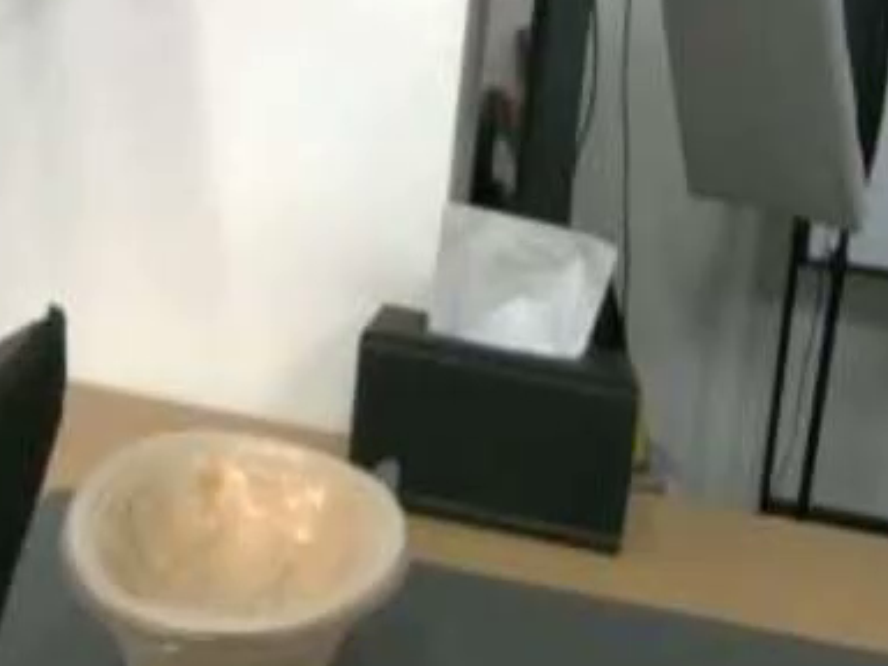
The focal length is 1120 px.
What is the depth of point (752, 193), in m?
2.017
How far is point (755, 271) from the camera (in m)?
2.925
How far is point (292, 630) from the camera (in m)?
0.431
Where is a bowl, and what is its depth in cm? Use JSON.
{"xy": [227, 558], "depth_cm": 57.4}
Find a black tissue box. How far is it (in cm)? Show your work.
Location: (514, 442)
Endpoints: (358, 399), (632, 455)
Size in pixels = sqrt((632 - 358)^2 + (455 - 399)^2) = 280 px
Physical size ≈ 19.2 cm
Distance from the camera = focal length * physical size / size in pixels = 1120 * 19.2 / 280 = 76.8 cm
